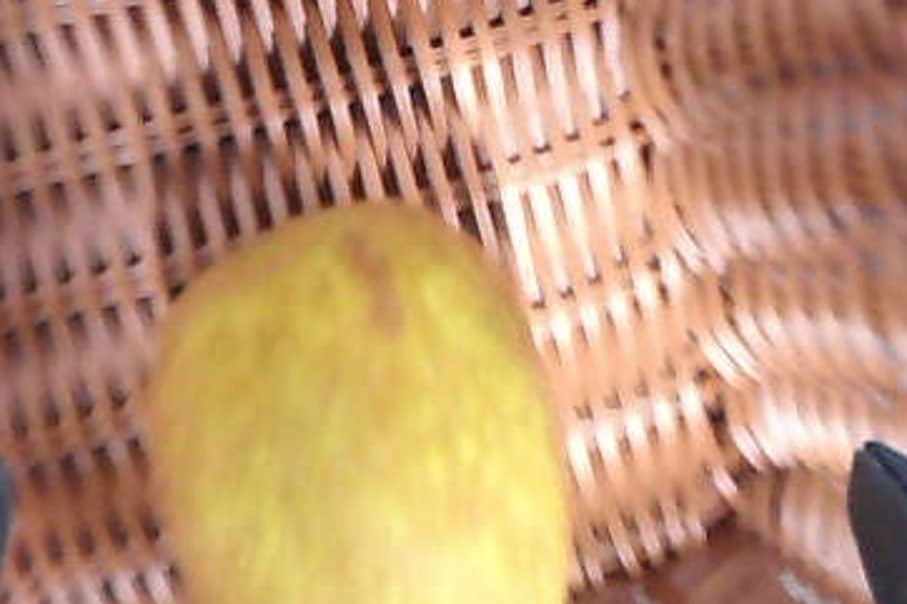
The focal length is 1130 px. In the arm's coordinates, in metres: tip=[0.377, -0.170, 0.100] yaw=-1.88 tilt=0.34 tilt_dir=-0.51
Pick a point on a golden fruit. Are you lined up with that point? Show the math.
Golden fruit: pixel (359, 469)
Spot straight below the gripper: (431, 438)
Error right in the image ≈ -0.010 m
Error up in the image ≈ -0.003 m
Image right, in the arm's axes = (cos(yaw), sin(yaw)) = (cos(-1.88), sin(-1.88)) = (-0.304, -0.953)
Image up, in the arm's axes = (-sin(yaw), cos(yaw)) = (0.953, -0.304)
Move = error right × image right + error up × image up = -0.010 × (-0.304, -0.953) + (-0.003) × (0.953, -0.304) = (0.000, 0.010) m
New position = tip + move = (0.377, -0.170) + (0.000, 0.010) = (0.377, -0.160) m
Distance to move = √(0.000² + 0.010²) = 0.010 m
Lined up (within 0.02 m)? 0.010 < 0.02, so yes
